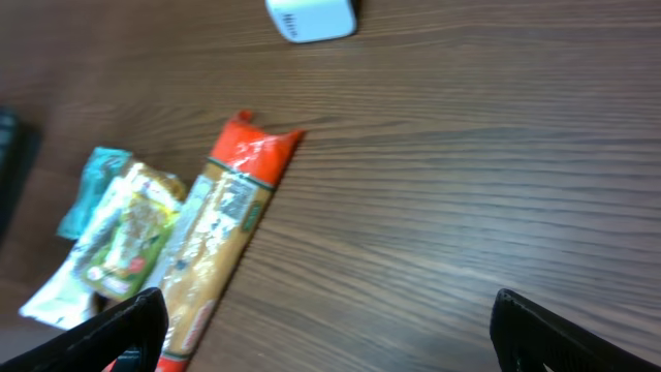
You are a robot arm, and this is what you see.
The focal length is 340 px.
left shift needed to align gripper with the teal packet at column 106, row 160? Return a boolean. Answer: True
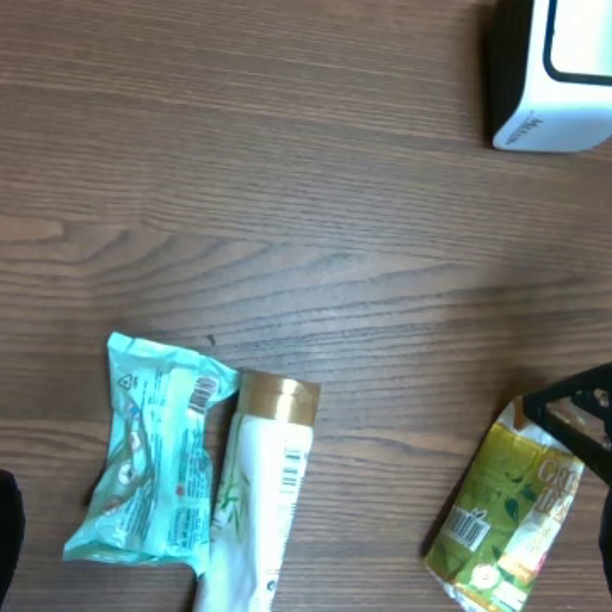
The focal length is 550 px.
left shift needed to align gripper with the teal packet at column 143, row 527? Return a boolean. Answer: True
